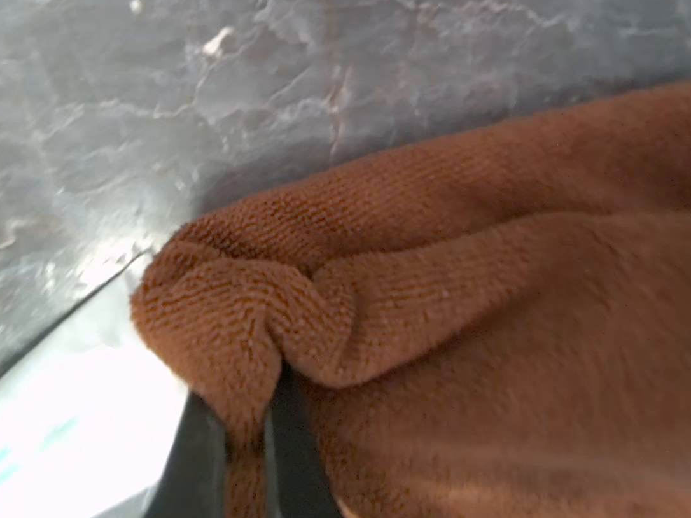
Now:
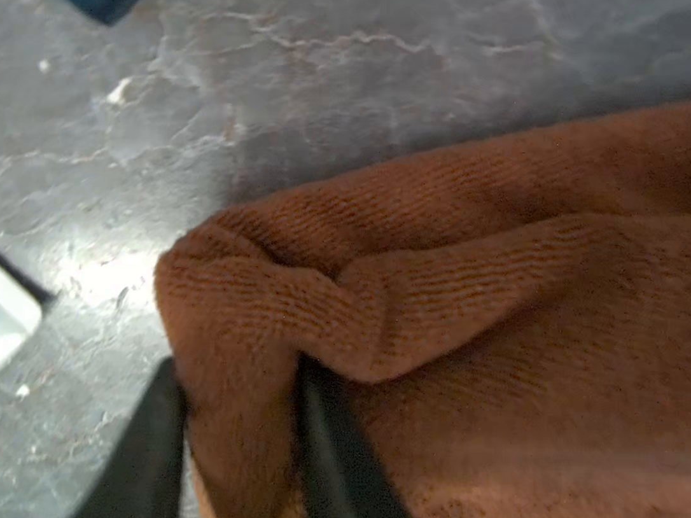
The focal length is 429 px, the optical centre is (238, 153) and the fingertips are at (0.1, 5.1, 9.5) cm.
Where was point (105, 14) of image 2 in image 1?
out of view
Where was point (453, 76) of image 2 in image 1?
[583, 56]
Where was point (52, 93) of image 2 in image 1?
[140, 37]
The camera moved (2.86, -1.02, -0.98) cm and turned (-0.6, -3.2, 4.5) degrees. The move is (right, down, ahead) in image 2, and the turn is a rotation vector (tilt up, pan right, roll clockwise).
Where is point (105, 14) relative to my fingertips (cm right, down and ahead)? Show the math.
Match in image 1: out of view, so can't triangulate
Depth ≈ 8.0 cm
Right of the camera ≈ -2.5 cm
Down from the camera ≈ -2.4 cm
From the fingertips = (right, down, depth) − fingertips = (-2.5, -2.4, 8.0) − (0.1, 5.1, 9.5) = (-2.6, -7.5, -1.5) cm
Between the fingers? no
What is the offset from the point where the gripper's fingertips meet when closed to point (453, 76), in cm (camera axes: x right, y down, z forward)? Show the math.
Match in image 1: (583, 56)
Lens distortion: small
With the camera's turn undone = (583, 56) rotated by (0.6, 3.2, -4.5) degrees = (616, 17)
Shift in x = 616 − 453 = 163 px
Pixels from centre = 616 − 238 = 378 px
Depth = (focal length × move right − pixels from centre × move ahead) ÷ shift = (429 × 2.86 − 378 × (-0.98)) ÷ 163 = (1226.94 − (-370.44)) ÷ 163 = 1597.38 ÷ 163 = 9.8 cm
Right of the camera ≈ 4.9 cm
Down from the camera ≈ -1.6 cm
From the fingertips = (right, down, depth) − fingertips = (4.9, -1.6, 9.8) − (0.1, 5.1, 9.5) = (4.8, -6.7, 0.3) cm
Between the fingers? no
